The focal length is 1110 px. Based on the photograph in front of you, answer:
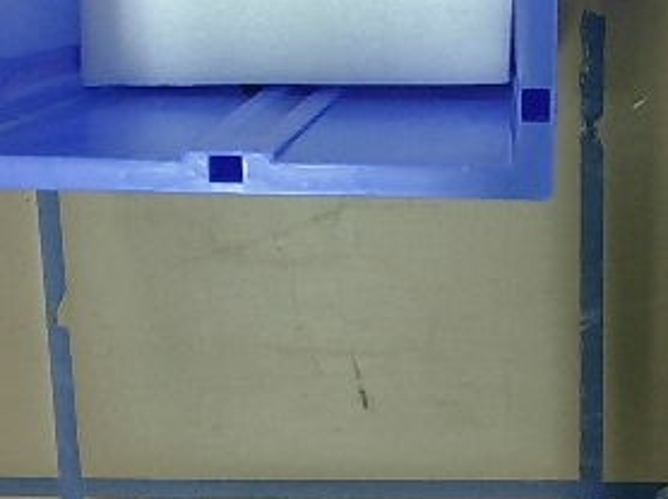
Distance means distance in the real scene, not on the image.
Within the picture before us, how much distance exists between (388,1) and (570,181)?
4.44 inches

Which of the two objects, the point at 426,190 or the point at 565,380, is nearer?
the point at 426,190

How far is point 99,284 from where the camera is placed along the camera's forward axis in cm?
52.4

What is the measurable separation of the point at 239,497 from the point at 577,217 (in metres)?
0.21

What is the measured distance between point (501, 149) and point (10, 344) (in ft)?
0.92

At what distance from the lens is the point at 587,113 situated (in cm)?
46.1

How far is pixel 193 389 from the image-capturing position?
1.743 feet

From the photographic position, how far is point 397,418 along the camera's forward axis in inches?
20.40

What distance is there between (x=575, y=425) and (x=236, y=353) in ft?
0.52

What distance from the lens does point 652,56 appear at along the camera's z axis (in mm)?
449

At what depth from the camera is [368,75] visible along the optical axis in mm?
442

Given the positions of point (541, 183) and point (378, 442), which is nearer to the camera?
point (541, 183)

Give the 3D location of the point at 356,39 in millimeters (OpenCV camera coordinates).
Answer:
(9, -84, 439)

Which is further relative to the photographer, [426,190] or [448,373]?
[448,373]

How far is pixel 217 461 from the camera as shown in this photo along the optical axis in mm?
540

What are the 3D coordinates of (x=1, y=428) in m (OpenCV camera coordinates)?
(-0.155, 0.082, 0.554)

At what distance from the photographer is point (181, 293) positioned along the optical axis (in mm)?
518

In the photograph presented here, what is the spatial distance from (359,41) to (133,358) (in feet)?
0.62

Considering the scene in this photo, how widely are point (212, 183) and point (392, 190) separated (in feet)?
0.18

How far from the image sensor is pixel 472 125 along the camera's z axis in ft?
1.30

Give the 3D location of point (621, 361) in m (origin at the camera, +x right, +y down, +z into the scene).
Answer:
(0.127, 0.050, 0.492)
